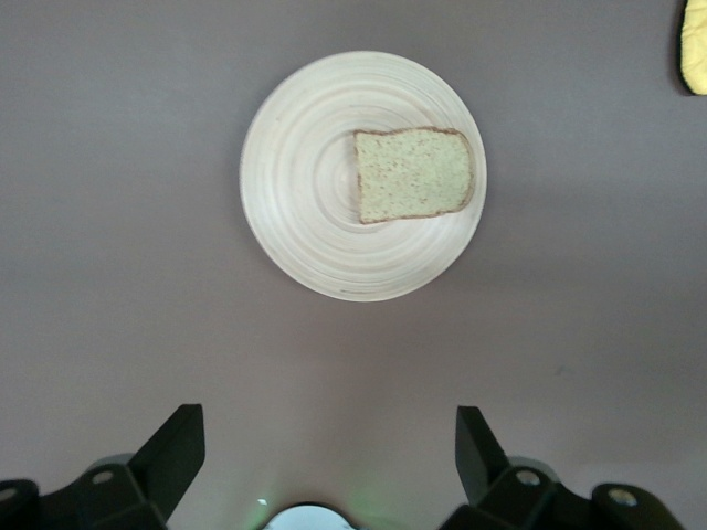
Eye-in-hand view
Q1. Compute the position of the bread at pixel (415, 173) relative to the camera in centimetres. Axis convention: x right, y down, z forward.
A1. (7.2, -11.8, 52.6)

